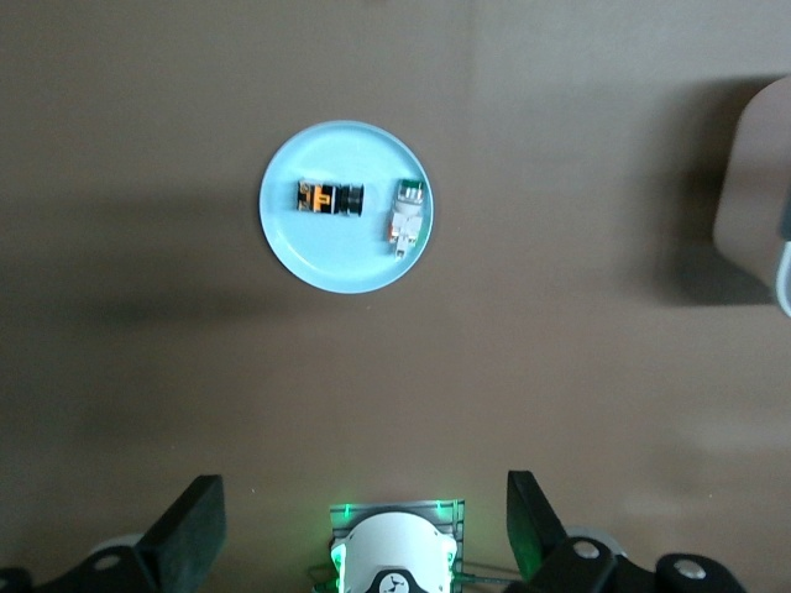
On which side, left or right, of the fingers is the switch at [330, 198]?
left

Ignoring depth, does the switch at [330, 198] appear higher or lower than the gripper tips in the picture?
higher

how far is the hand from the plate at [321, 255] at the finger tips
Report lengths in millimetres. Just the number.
404

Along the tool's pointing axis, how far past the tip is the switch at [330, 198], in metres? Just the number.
0.339

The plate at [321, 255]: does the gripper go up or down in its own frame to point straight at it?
up

